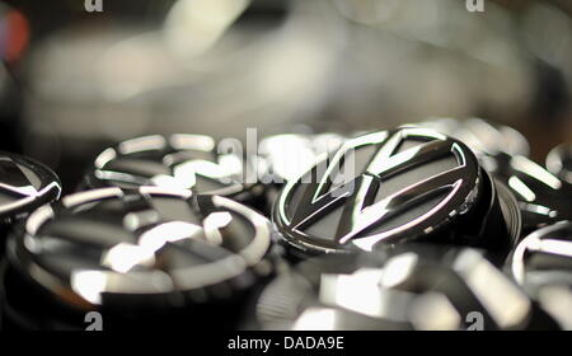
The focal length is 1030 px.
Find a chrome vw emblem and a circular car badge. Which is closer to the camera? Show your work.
Chrome vw emblem: at (379, 191), depth ~ 50.3 cm
Circular car badge: at (397, 293), depth ~ 44.8 cm
Compare the depths: 44.8 < 50.3
Answer: circular car badge
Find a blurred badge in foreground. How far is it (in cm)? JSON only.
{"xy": [176, 167], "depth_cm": 57.0}
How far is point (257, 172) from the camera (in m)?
0.570
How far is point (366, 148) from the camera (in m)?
0.543
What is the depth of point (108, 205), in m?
0.508
